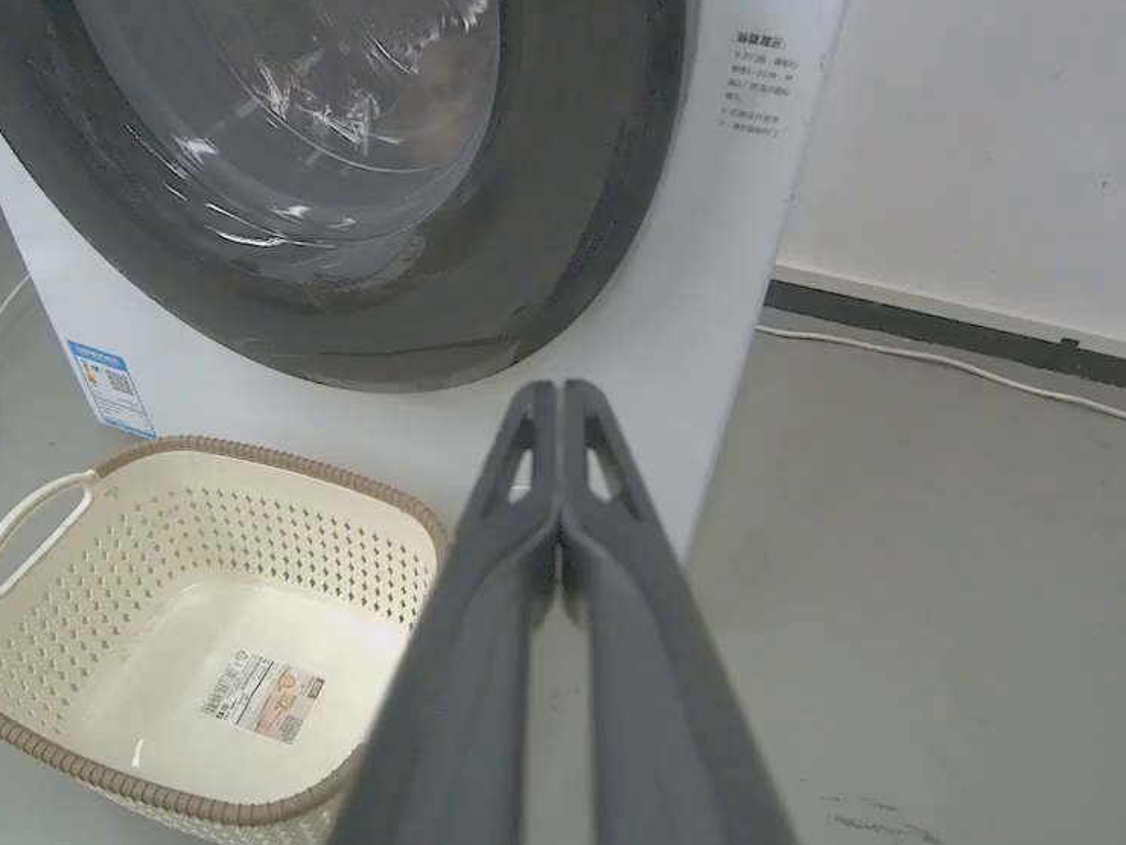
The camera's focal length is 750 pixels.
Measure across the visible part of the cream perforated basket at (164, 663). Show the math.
Real size ≈ 25.6 cm
Endpoints: (109, 797), (255, 447)
Size in pixels = √((255 − 109)² + (797 − 447)²) = 379 px
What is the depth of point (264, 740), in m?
0.558
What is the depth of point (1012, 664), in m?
0.639
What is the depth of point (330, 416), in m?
0.621
